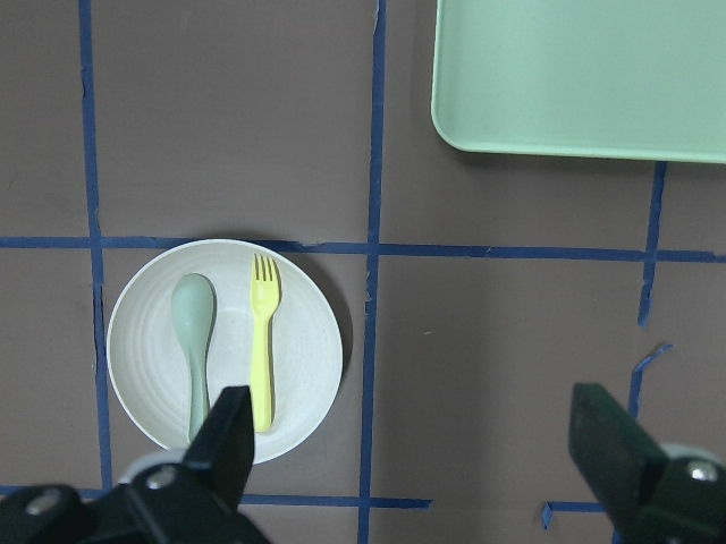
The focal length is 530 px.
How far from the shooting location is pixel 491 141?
0.444 metres

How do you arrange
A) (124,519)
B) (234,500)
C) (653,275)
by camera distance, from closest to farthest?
1. (124,519)
2. (234,500)
3. (653,275)

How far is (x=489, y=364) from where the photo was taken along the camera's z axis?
0.475 metres

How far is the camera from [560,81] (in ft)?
1.431

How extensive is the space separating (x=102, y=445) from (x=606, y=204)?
50.3cm

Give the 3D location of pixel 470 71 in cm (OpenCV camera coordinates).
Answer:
(8.1, -16.3, 43.6)

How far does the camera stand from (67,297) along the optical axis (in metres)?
0.470

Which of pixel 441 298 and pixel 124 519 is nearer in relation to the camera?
pixel 124 519

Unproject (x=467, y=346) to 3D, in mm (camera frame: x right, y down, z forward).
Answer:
(85, 68, 473)

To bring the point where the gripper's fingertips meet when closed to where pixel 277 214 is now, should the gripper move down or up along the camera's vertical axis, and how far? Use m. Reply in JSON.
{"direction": "up", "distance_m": 0.086}

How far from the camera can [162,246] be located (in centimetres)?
46.3

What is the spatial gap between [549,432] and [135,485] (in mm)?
452

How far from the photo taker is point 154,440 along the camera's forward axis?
466 mm

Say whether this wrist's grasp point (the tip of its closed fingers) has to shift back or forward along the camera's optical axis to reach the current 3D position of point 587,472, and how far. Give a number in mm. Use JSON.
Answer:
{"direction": "back", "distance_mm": 25}

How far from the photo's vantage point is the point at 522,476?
49.1cm

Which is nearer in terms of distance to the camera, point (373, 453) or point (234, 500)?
point (234, 500)

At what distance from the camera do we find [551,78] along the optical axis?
1.431ft

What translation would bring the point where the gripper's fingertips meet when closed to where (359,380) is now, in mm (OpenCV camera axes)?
(-23, 61, 320)

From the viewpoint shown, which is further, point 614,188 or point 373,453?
point 373,453

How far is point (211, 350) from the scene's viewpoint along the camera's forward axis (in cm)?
47.6

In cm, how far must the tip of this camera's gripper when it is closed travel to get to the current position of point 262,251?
30.5

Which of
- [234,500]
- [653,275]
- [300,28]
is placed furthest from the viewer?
[653,275]

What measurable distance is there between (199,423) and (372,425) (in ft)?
0.510

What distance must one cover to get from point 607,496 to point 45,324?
1.619ft

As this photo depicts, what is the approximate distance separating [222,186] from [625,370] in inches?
15.36

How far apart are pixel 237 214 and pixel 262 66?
0.410 feet

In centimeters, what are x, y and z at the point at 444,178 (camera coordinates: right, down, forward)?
(6.1, -7.8, 45.0)
